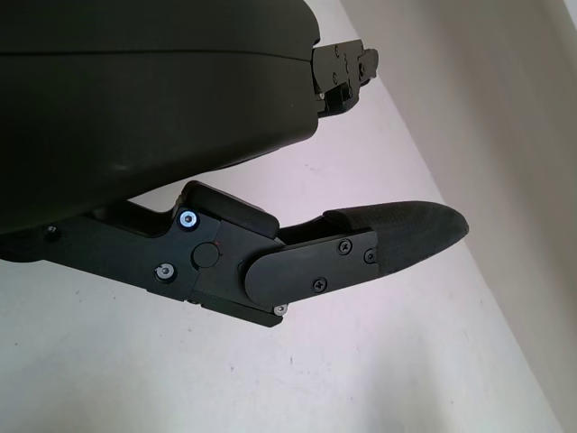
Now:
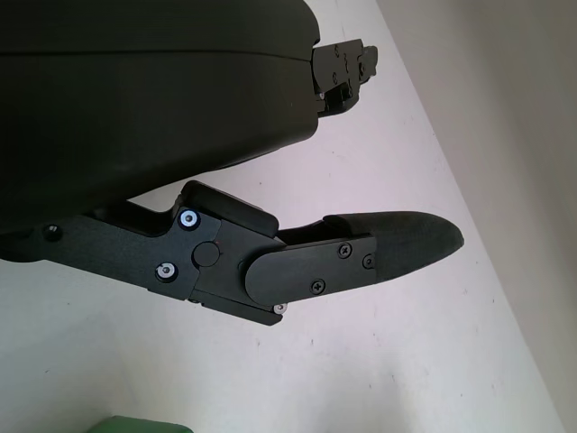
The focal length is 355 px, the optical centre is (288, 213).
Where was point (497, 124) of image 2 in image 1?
[472, 128]
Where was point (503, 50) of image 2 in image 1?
[473, 55]
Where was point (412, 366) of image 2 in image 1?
[398, 376]
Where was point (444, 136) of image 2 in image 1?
[422, 142]
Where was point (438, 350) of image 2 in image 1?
[425, 357]
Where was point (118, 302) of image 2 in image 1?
[80, 338]
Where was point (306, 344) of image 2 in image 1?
[285, 363]
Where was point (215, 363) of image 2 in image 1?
[187, 392]
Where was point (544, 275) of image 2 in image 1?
[529, 274]
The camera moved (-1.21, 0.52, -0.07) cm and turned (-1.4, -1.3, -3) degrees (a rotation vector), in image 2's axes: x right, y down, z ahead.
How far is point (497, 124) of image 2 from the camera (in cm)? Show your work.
Same point in image 1: (472, 128)
Lens distortion: small
With the camera's turn undone = (472, 128) rotated by (1.4, 1.3, 3) degrees = (488, 128)
Disparity in x = 488 - 497 = -9 px, too small to triangulate
Depth by eye ≈ 45.9 cm
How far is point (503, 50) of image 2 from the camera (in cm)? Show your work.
Same point in image 1: (473, 55)
Lens distortion: small
With the camera's turn undone = (473, 55) rotated by (1.4, 1.3, 3) degrees = (494, 53)
Disparity in x = 494 - 503 = -9 px, too small to triangulate
Depth by eye ≈ 42.7 cm
